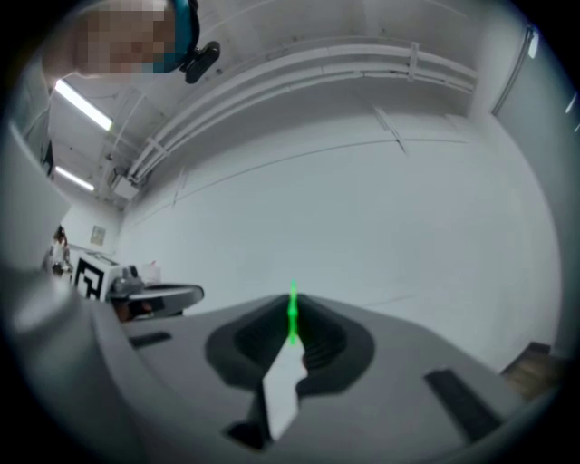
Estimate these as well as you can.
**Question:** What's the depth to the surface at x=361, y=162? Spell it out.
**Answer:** three feet

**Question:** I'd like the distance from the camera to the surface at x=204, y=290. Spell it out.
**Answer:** three feet

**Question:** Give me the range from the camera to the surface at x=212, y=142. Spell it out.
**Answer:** five feet

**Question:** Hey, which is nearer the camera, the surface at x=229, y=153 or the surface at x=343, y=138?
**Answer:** the surface at x=343, y=138

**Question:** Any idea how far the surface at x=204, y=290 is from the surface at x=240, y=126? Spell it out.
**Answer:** six feet

